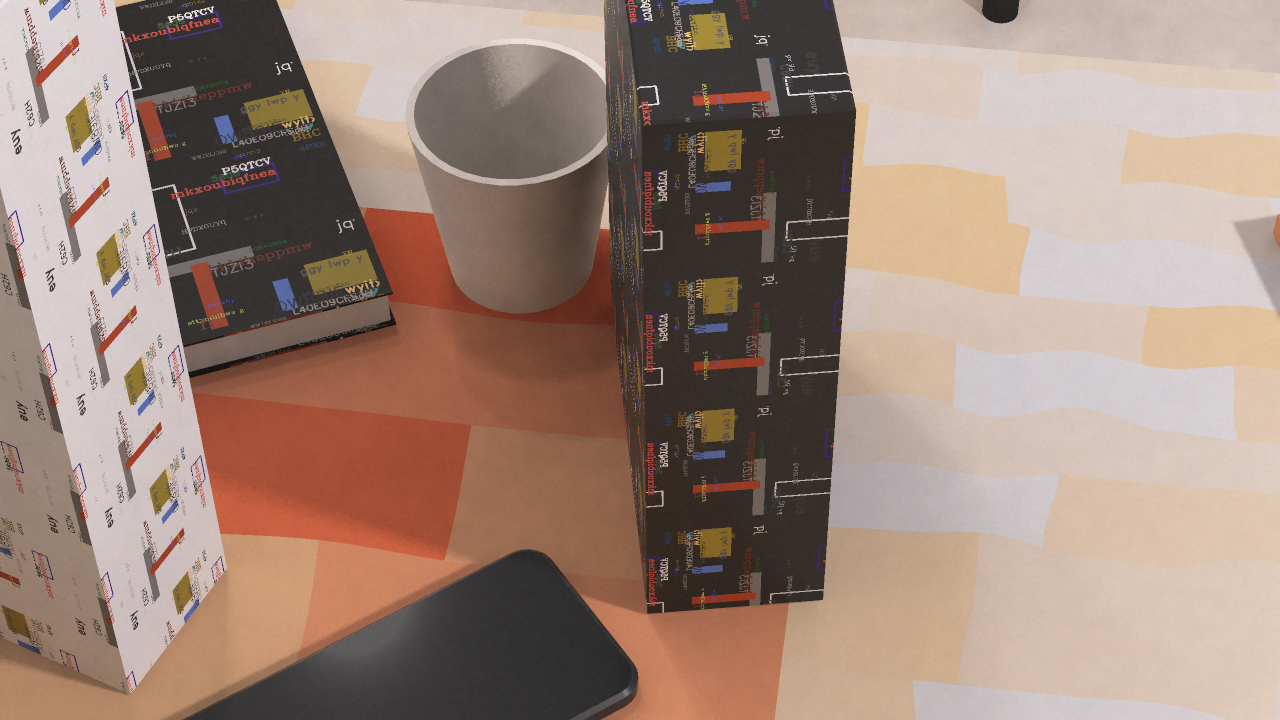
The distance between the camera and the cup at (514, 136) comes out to 0.998 meters.
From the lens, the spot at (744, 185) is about 0.754 meters away.
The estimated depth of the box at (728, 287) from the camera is 0.784 meters.
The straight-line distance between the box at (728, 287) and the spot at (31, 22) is 0.212 meters.
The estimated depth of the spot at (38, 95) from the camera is 0.709 meters.
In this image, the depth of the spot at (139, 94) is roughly 1.043 meters.
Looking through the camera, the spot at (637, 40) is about 0.755 meters away.
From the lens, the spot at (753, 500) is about 0.857 meters away.
